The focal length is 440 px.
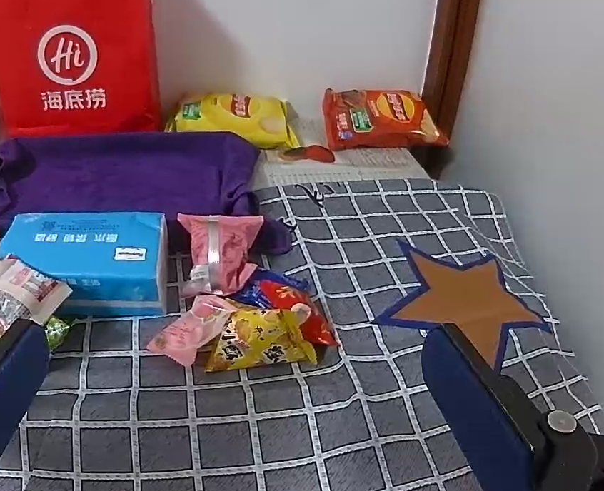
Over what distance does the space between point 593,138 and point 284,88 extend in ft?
1.570

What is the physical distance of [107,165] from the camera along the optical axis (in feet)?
1.773

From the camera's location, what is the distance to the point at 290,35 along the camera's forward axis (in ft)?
2.065

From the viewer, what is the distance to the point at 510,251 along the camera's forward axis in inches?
21.58

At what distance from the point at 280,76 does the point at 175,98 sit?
6.79 inches

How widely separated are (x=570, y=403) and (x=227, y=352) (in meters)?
0.314

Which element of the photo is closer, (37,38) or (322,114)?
(37,38)

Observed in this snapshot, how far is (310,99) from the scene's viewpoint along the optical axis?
710 mm

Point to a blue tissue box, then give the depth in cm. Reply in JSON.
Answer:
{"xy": [92, 259], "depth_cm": 33.5}

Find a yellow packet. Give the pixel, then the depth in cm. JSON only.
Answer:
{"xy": [256, 345], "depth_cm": 32.6}

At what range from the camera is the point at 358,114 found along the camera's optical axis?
65.6cm

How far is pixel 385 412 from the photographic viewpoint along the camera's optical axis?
31.6 centimetres

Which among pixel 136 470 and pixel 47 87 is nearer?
pixel 136 470

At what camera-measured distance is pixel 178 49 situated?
602 millimetres

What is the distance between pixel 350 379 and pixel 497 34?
542mm

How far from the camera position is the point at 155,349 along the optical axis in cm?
33.6

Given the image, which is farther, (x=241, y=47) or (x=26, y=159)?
(x=241, y=47)

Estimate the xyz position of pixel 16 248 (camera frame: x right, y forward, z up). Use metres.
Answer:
(-0.247, 0.327, -0.008)

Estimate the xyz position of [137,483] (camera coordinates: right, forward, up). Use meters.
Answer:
(-0.105, 0.256, -0.167)
